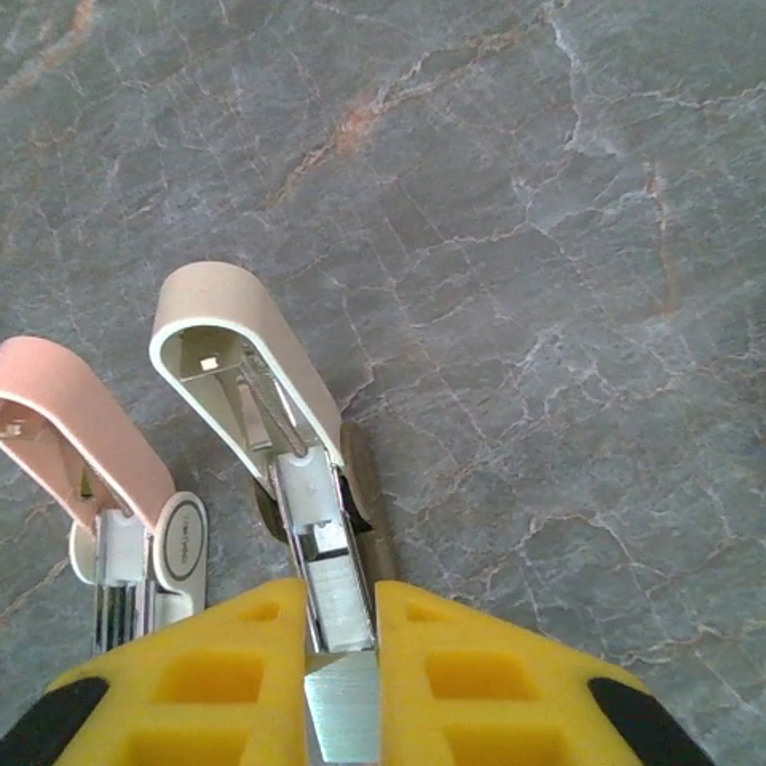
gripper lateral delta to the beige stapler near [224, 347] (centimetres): 2.3 to the left
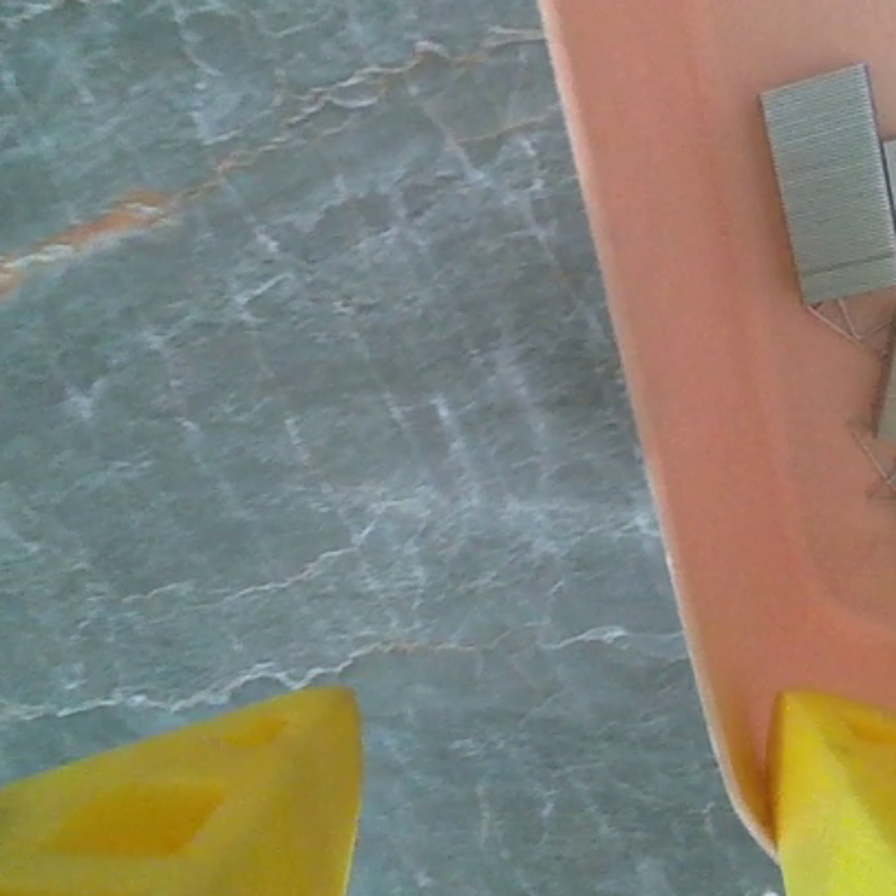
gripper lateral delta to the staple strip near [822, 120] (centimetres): 3.1 to the right
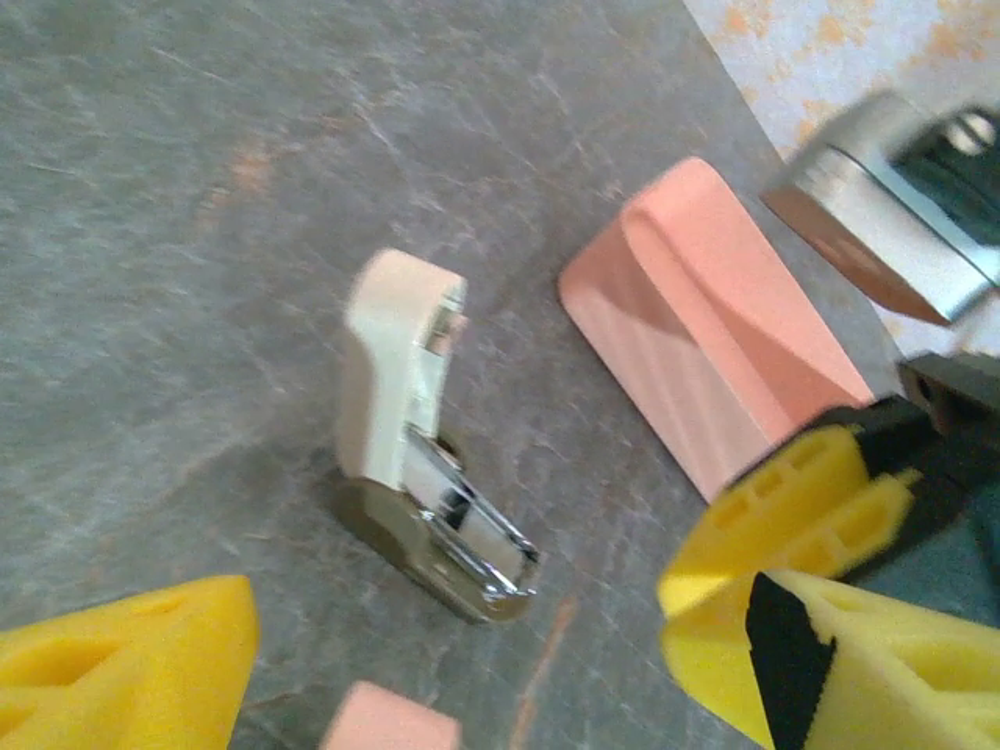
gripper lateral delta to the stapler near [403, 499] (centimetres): 2.3 to the left
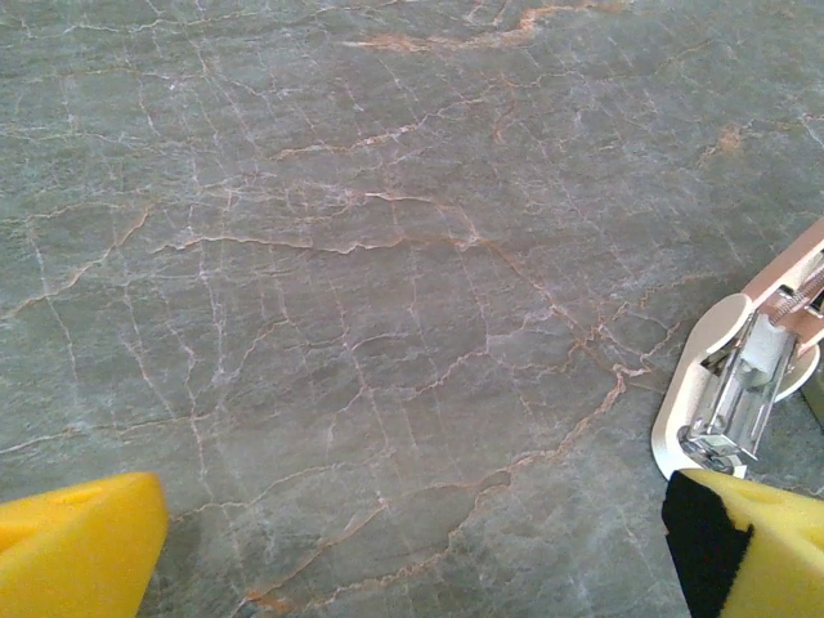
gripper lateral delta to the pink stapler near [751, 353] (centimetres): 10.5 to the right
